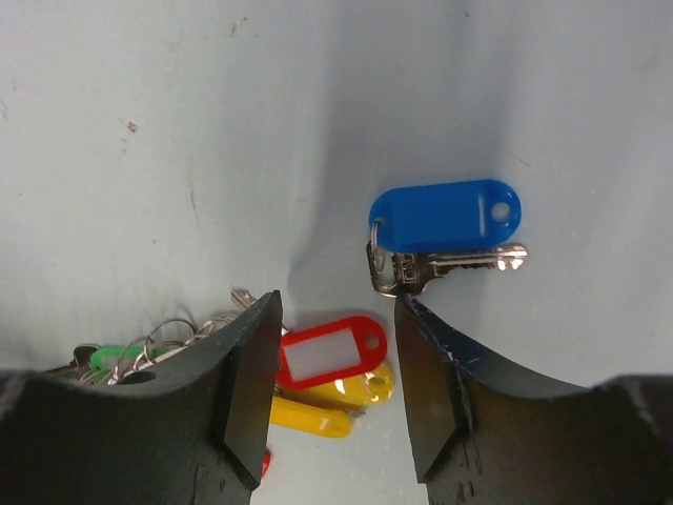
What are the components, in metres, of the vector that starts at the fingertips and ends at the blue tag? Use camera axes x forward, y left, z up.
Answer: (-0.020, -0.042, 0.030)
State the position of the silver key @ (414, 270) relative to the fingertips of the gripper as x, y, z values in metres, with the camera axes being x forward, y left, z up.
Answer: (-0.006, -0.027, 0.011)
